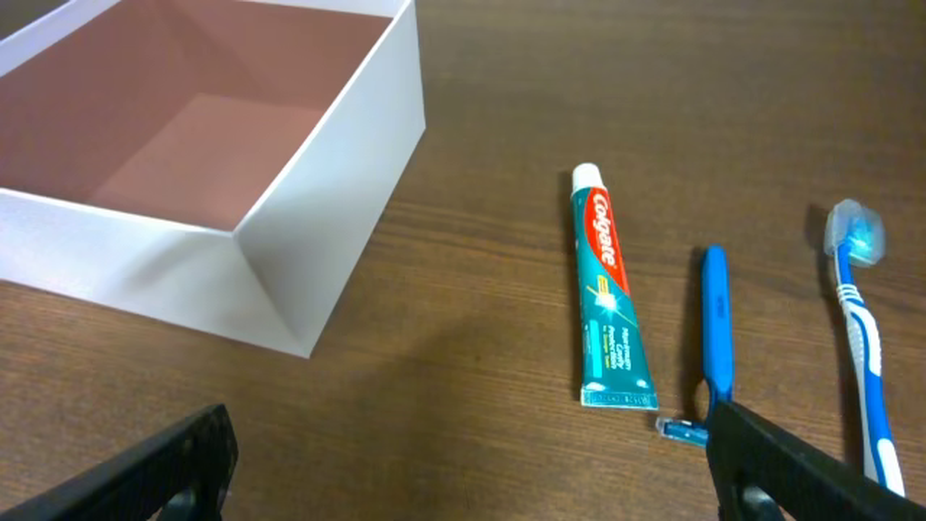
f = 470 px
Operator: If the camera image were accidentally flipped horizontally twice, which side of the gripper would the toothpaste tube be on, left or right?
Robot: Right.
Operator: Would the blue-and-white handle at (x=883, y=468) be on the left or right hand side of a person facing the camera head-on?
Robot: Left.
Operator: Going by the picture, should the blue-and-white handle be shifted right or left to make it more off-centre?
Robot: Right.
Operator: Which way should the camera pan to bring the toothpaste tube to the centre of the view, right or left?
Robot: Right.
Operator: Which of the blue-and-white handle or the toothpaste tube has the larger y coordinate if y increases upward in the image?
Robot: The toothpaste tube.
